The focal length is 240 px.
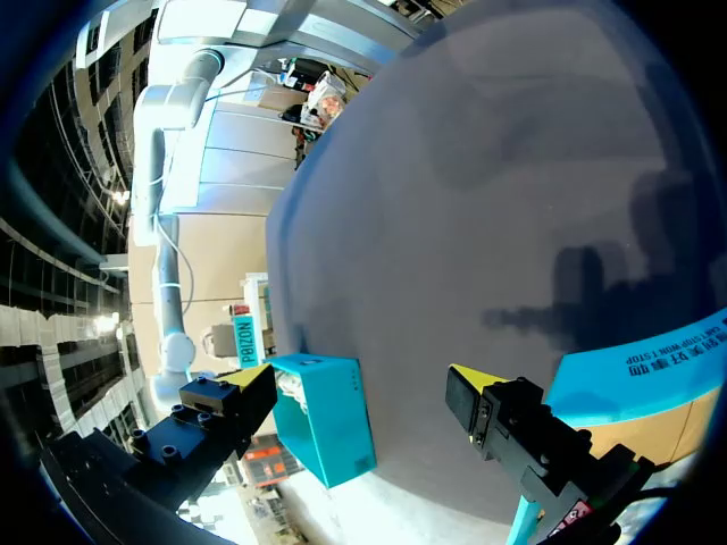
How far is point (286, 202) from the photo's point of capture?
0.875 m

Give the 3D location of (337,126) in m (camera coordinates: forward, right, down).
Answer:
(0.568, -0.065, -0.421)

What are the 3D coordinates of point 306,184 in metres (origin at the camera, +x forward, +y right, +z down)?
(0.725, -0.180, -0.305)

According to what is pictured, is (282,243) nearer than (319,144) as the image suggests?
No

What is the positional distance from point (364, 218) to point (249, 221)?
6.698 feet

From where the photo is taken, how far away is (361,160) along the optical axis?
1.591 feet

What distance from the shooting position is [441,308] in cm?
34.1

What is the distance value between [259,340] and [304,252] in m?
1.256

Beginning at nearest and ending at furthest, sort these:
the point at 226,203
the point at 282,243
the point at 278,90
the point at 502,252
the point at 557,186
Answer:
the point at 557,186 → the point at 502,252 → the point at 282,243 → the point at 226,203 → the point at 278,90

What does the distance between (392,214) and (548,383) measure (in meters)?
0.365

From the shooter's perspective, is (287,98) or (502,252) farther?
(287,98)

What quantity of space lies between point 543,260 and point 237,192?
250.4 centimetres

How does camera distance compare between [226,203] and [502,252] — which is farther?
[226,203]

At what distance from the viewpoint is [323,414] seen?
0.429 meters

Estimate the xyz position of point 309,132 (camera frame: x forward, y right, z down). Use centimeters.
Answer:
(238.6, -60.7, -170.5)

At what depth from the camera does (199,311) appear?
186.9 centimetres

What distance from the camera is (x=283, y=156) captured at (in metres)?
2.495

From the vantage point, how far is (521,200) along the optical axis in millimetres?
234

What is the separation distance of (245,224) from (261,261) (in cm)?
41.1

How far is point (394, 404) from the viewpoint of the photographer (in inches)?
16.50

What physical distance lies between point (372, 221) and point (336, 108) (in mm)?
2084

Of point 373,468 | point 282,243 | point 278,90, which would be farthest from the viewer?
point 278,90

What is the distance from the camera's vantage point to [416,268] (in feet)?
1.244
